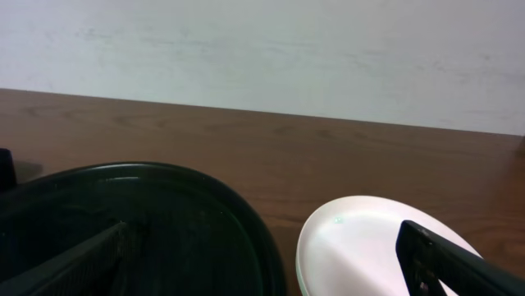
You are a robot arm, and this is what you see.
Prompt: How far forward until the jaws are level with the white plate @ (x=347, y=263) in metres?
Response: 0.135

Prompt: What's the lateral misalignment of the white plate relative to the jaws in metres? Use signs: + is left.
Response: -0.092

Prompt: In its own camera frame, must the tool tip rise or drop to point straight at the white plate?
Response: down

